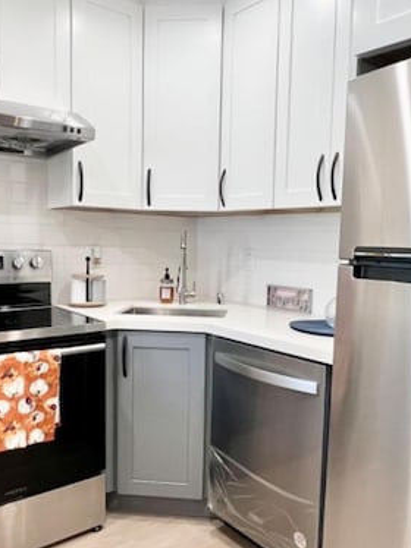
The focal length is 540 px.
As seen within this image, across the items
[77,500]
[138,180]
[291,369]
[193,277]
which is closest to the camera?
[291,369]

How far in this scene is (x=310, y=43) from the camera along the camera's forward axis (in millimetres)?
2179

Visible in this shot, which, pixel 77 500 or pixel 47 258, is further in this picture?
pixel 47 258

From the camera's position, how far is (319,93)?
215 centimetres

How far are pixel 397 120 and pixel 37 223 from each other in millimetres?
1868

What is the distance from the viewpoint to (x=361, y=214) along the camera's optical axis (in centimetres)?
145

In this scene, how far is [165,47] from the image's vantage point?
266cm

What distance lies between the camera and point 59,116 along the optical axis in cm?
223

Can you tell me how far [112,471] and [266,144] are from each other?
5.22ft

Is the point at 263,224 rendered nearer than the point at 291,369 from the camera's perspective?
No

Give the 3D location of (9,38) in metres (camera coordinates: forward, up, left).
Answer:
(2.29, 0.98, 0.81)

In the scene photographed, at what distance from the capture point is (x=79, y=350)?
2.16 metres

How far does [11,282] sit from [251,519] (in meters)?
1.51

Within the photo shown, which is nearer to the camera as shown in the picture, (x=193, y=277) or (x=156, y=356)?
(x=156, y=356)

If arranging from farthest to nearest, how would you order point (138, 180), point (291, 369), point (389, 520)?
1. point (138, 180)
2. point (291, 369)
3. point (389, 520)

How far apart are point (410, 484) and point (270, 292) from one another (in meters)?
1.49

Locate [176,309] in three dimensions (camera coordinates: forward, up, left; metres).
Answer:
(2.83, -0.19, 0.15)

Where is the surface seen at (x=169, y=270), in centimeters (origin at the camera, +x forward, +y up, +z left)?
(311, 2, 20)

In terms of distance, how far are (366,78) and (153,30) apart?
155 cm

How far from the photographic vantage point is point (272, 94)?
2366mm

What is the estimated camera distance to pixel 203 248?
10.4ft

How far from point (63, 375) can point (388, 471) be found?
1.27m

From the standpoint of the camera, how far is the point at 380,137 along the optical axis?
1.39 meters
